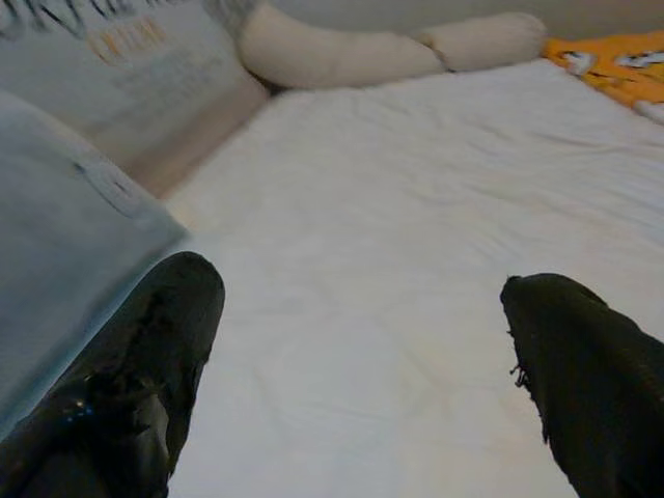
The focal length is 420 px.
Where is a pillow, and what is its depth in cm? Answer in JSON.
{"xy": [388, 61], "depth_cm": 98.3}
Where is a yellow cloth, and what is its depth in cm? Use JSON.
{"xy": [624, 64], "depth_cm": 81.7}
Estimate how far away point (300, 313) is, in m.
0.380
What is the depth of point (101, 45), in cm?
59.9
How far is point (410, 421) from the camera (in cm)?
27.9
